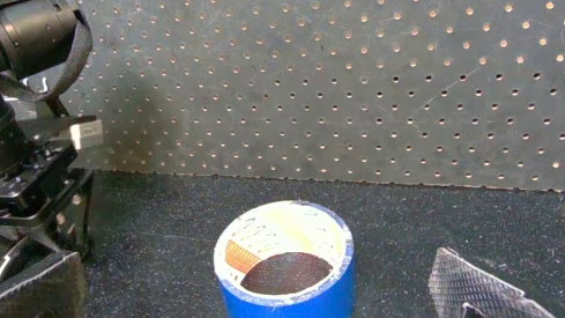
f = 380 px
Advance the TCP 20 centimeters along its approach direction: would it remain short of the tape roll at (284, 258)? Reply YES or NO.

NO

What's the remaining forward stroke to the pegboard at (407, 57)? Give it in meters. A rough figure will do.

approximately 0.23 meters

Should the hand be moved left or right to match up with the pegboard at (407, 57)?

right

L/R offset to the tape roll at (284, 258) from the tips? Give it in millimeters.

right: 11 millimeters

